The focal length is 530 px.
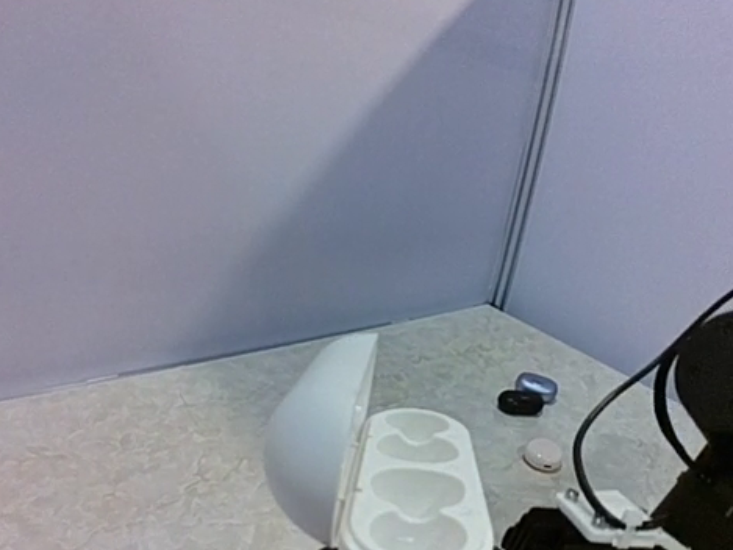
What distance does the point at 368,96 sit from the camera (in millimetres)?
744

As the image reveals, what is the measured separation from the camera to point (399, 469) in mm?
87

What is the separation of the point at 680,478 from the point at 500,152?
2.681ft

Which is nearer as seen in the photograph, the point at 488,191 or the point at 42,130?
the point at 42,130

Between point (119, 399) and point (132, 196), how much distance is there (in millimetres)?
239

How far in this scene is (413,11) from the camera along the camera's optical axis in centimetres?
73.4

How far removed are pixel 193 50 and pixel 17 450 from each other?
0.48 metres

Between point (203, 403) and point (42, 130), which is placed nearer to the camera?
point (42, 130)

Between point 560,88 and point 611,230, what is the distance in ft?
1.01

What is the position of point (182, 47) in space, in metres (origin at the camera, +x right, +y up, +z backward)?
(-0.215, 0.261, -0.554)

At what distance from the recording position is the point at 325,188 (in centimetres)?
75.8

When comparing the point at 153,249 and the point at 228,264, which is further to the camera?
the point at 228,264

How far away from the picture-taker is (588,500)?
0.720 feet

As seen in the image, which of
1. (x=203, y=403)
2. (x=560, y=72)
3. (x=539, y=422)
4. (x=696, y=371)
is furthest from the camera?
(x=560, y=72)

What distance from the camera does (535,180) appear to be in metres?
1.05

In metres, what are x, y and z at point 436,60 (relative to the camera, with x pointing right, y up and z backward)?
(0.108, 0.344, -0.799)

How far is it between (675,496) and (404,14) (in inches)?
28.06

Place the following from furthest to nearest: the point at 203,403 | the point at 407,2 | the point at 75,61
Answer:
the point at 407,2 → the point at 203,403 → the point at 75,61

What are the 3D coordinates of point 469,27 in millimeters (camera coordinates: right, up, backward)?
(166, 415, -814)

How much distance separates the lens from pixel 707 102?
75.0 cm

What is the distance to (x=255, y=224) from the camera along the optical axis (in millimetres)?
705

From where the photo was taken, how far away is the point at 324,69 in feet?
2.24

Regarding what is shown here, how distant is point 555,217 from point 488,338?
299 millimetres
